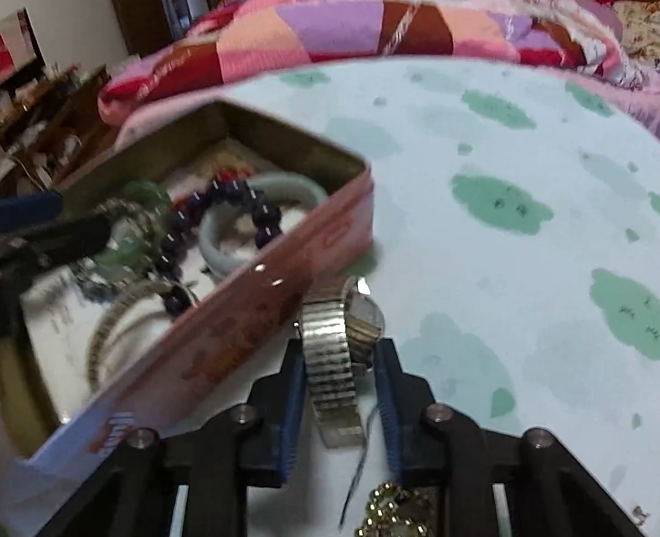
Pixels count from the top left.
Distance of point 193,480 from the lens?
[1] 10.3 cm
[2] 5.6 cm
2
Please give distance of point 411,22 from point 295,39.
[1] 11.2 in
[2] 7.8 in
1
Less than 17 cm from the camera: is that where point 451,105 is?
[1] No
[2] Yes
1
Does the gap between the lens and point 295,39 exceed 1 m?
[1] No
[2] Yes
1
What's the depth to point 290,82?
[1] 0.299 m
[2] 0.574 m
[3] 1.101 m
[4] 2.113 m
1
